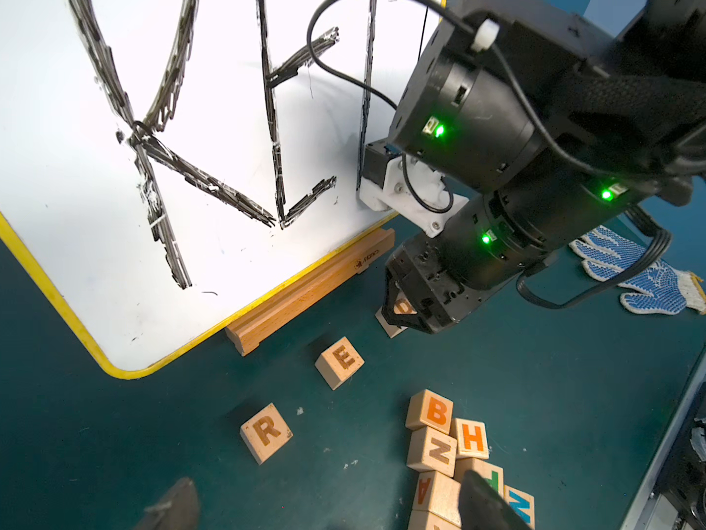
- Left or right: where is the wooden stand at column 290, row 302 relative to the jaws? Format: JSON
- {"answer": "left"}
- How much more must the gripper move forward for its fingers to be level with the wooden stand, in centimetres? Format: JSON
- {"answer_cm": 16.9}
